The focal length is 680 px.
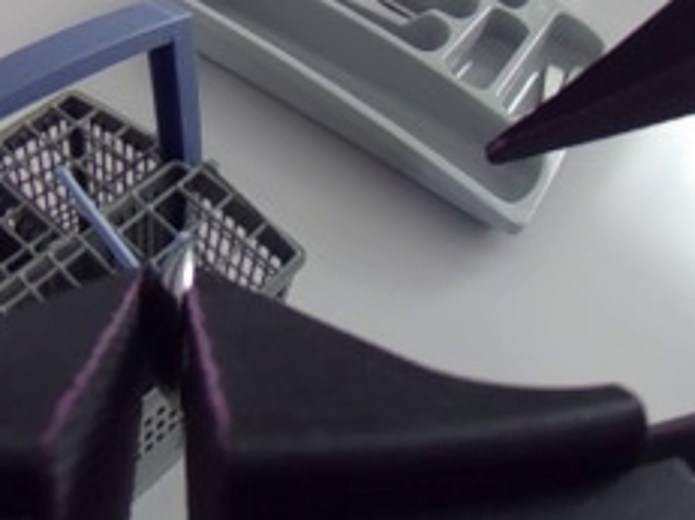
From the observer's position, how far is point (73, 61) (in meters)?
0.186

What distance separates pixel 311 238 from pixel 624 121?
0.287m

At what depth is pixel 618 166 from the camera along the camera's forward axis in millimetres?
543

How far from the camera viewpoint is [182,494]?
329 millimetres

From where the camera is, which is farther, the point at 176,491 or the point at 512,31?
the point at 512,31

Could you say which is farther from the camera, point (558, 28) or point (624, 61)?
point (558, 28)

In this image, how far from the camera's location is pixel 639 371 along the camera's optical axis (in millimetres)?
429

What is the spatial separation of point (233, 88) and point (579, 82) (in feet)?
1.270

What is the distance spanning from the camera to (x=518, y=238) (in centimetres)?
47.5

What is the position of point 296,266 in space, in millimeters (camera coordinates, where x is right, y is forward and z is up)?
(-21, 279, -2)

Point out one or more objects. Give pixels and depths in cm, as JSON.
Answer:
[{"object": "organizer", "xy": [371, 34], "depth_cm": 50.0}]

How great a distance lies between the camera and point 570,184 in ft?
1.701

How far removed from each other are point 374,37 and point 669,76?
0.376 meters

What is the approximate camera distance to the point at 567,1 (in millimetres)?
692

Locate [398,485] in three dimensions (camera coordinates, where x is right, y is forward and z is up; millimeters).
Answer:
(4, 44, -15)

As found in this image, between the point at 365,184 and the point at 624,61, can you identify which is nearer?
the point at 624,61

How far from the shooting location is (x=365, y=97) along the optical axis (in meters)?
0.523

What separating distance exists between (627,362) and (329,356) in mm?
417
